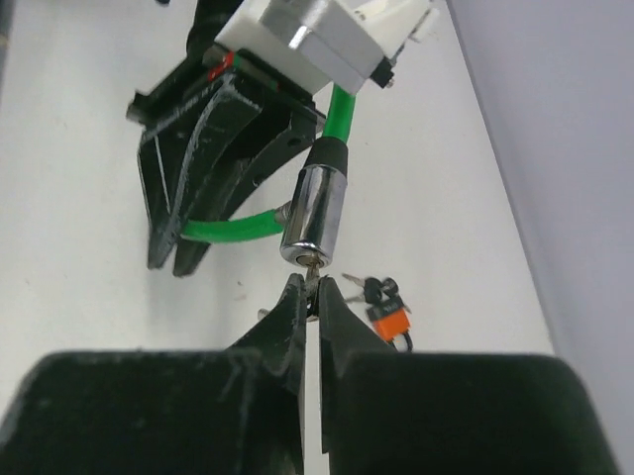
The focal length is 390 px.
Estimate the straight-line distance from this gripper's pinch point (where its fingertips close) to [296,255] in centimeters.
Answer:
1.4

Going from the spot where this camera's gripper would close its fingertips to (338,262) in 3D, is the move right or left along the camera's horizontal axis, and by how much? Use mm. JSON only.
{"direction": "right", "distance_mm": 26}

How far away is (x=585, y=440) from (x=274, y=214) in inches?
6.29

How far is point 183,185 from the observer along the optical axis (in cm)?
21.1

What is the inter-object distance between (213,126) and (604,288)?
0.59 m

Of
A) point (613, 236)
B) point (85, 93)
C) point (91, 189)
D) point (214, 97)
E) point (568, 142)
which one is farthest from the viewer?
point (568, 142)

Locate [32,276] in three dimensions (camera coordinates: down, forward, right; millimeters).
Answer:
(33, 343, -258)

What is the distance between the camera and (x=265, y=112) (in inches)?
8.21

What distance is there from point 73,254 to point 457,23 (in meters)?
0.83

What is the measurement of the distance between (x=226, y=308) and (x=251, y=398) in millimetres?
383

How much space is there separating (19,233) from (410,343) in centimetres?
42.8

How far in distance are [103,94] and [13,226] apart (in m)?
0.17

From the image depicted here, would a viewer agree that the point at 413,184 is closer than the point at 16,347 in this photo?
No

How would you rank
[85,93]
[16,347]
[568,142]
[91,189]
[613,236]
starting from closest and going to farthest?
[16,347]
[91,189]
[85,93]
[613,236]
[568,142]

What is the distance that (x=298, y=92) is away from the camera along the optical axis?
0.690 feet

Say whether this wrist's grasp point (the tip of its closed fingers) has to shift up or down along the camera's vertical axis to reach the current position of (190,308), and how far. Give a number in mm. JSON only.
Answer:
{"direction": "down", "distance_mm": 51}

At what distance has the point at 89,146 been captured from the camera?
0.40m

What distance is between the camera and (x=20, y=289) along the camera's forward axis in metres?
0.34

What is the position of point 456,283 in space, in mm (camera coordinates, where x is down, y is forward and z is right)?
(61, 545, 195)

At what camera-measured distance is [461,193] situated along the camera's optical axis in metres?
0.61

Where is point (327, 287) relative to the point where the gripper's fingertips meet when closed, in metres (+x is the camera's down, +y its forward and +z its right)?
(-0.002, -0.022, 0.004)

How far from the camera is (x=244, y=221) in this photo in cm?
19.4

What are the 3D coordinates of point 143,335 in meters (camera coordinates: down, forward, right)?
(0.091, 0.364, -0.167)

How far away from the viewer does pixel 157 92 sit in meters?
0.22

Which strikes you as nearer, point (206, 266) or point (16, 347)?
point (16, 347)

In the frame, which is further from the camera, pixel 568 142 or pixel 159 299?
pixel 568 142

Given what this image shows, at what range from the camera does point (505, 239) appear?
61.9 centimetres
